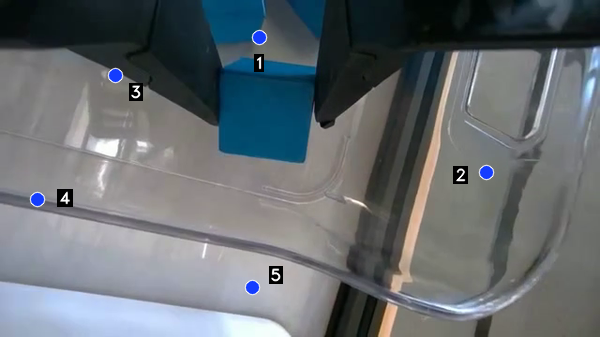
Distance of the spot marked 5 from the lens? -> 16.3 cm
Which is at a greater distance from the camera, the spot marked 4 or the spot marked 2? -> The spot marked 2
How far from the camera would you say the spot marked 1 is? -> 16.4 cm
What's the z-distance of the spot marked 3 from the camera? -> 14.6 cm
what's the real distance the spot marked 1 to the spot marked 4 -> 13.2 cm
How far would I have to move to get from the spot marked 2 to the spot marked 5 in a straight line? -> 17.4 cm
